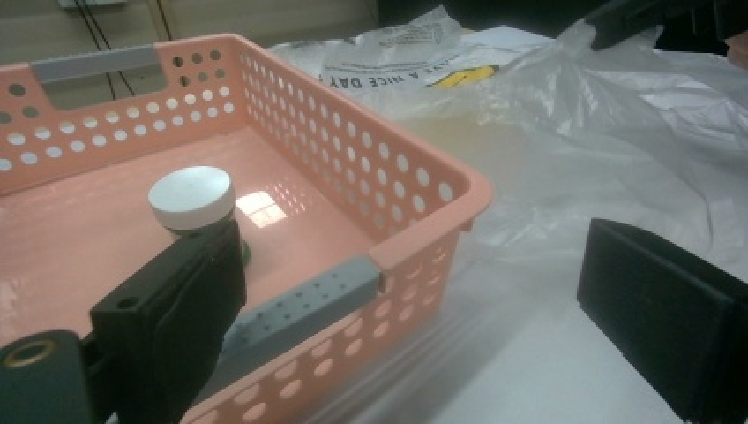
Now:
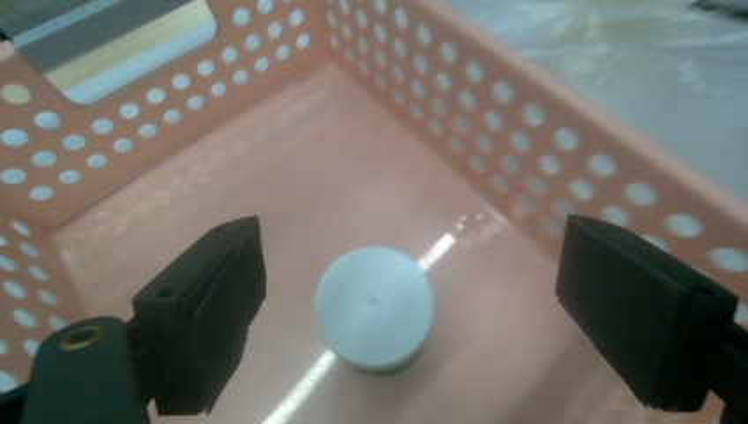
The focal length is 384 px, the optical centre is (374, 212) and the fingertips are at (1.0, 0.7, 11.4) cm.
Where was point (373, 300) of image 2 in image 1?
[190, 184]
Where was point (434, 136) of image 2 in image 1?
[305, 164]
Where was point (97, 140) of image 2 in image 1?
[60, 137]
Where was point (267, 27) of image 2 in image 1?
[202, 91]
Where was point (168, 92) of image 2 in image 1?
[121, 117]
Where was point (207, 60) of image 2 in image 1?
[154, 103]
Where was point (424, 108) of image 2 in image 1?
[299, 145]
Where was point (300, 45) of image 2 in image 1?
[226, 110]
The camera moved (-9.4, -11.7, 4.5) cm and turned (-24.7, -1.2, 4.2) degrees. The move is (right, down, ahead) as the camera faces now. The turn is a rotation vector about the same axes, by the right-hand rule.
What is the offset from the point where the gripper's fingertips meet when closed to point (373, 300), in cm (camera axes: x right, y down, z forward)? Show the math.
Match in image 1: (190, 184)
Lens distortion: small
With the camera's turn undone = (190, 184) rotated by (24.7, 1.2, -4.2) degrees = (169, 18)
Disparity in y = 18 - 300 = -282 px
Pixels from centre = 18 - 212 = -194 px
Depth = (focal length * move down - pixels from centre * move ahead) / disparity = (384 * (-11.7) - (-194) * 4.5) / (-282) = (-4492.8 - (-873)) / (-282) = -3619.8 / (-282) = 12.8 cm
Right of the camera = (x - centre x) * depth / focal length = (373 - 374) * 12.8 / 384 = 0.0 cm
Down from the camera = (y - centre y) * depth / focal length = (300 - 212) * 12.8 / 384 = 2.9 cm
Offset = (right, down, depth) - fingertips = (0.0, 2.9, 12.8) - (1.0, 0.7, 11.4) = (-1.0, 2.2, 1.4) cm
Would the fingertips close on that exact spot? no
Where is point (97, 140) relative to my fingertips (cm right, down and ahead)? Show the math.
Match in image 1: (60, 137)
Lens distortion: small
With the camera's turn undone = (60, 137) rotated by (24.7, 1.2, -4.2) degrees = (4, -31)
Disparity in y = -31 - 140 = -171 px
Pixels from centre = -31 - 212 = -243 px
Depth = (focal length * move down - pixels from centre * move ahead) / disparity = (384 * (-11.7) - (-243) * 4.5) / (-171) = (-4492.8 - (-1093.5)) / (-171) = -3399.3 / (-171) = 19.9 cm
Right of the camera ≈ -14.5 cm
Down from the camera ≈ -3.8 cm
Offset = (right, down, depth) - fingertips = (-14.5, -3.8, 19.9) - (1.0, 0.7, 11.4) = (-15.5, -4.5, 8.5) cm
Would the fingertips close on that exact spot? no
